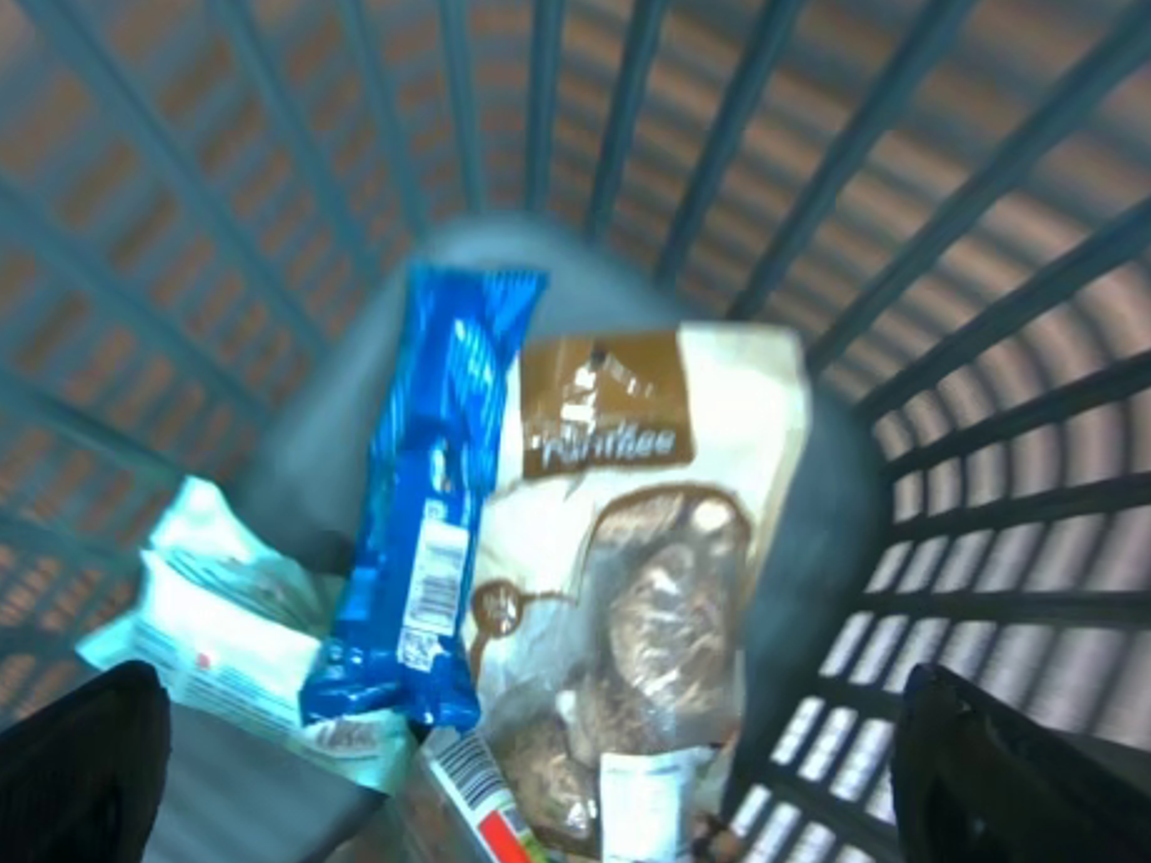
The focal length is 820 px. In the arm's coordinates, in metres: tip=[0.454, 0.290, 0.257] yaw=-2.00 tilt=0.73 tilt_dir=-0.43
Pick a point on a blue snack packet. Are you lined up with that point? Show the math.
Blue snack packet: at (391, 666)
Going straight down, the gripper lands at: (512, 672)
Offset right in the picture ≈ -0.040 m
Offset up in the picture ≈ 0.003 m
Picture right, in the arm's axes = (cos(yaw), sin(yaw)) = (cos(-2.00), sin(-2.00)) = (-0.416, -0.909)
Picture up, in the arm's axes = (-sin(yaw), cos(yaw)) = (0.909, -0.416)
Move = offset right · picture right + offset up · picture up = -0.040 · (-0.416, -0.909) + 0.003 · (0.909, -0.416) = (0.019, 0.035) m
New position = tip + move = (0.454, 0.290) + (0.019, 0.035) = (0.473, 0.325) m
Length of the move = √(0.019² + 0.035²) = 0.040 m
Lined up (within 0.02 m)? 0.040 ≥ 0.02, so no
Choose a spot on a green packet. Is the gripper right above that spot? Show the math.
Green packet: at (228, 619)
Going straight down, the gripper lands at: (512, 672)
Offset right in the picture ≈ -0.099 m
Offset up in the picture ≈ 0.017 m
Picture right, in the arm's axes = (cos(yaw), sin(yaw)) = (cos(-2.00), sin(-2.00)) = (-0.416, -0.909)
Picture up, in the arm's axes = (-sin(yaw), cos(yaw)) = (0.909, -0.416)
Move = offset right · picture right + offset up · picture up = -0.099 · (-0.416, -0.909) + 0.017 · (0.909, -0.416) = (0.057, 0.083) m
New position = tip + move = (0.454, 0.290) + (0.057, 0.083) = (0.511, 0.373) m
Length of the move = √(0.057² + 0.083²) = 0.101 m
Lined up (within 0.02 m)? 0.101 ≥ 0.02, so no
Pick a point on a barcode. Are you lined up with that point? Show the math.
Barcode: at (469, 761)
Going straight down, the gripper lands at: (512, 672)
Offset right in the picture ≈ -0.015 m
Offset up in the picture ≈ -0.029 m
Picture right, in the arm's axes = (cos(yaw), sin(yaw)) = (cos(-2.00), sin(-2.00)) = (-0.416, -0.909)
Picture up, in the arm's axes = (-sin(yaw), cos(yaw)) = (0.909, -0.416)
Move = offset right · picture right + offset up · picture up = -0.015 · (-0.416, -0.909) + (-0.029) · (0.909, -0.416) = (-0.020, 0.026) m
New position = tip + move = (0.454, 0.290) + (-0.020, 0.026) = (0.434, 0.316) m
Length of the move = √((-0.020)² + 0.026²) = 0.033 m
Lined up (within 0.02 m)? 0.033 ≥ 0.02, so no
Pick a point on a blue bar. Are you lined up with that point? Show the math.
Blue bar: at (791, 243)
Going straight down, the gripper lands at: (512, 672)
Offset right in the picture ≈ 0.093 m
Offset up in the picture ≈ 0.141 m
Picture right, in the arm's axes = (cos(yaw), sin(yaw)) = (cos(-2.00), sin(-2.00)) = (-0.416, -0.909)
Picture up, in the arm's axes = (-sin(yaw), cos(yaw)) = (0.909, -0.416)
Move = offset right · picture right + offset up · picture up = 0.093 · (-0.416, -0.909) + 0.141 · (0.909, -0.416) = (0.089, -0.143) m
New position = tip + move = (0.454, 0.290) + (0.089, -0.143) = (0.543, 0.147) m
Length of the move = √(0.089² + (-0.143)²) = 0.168 m
Lined up (within 0.02 m)? 0.168 ≥ 0.02, so no
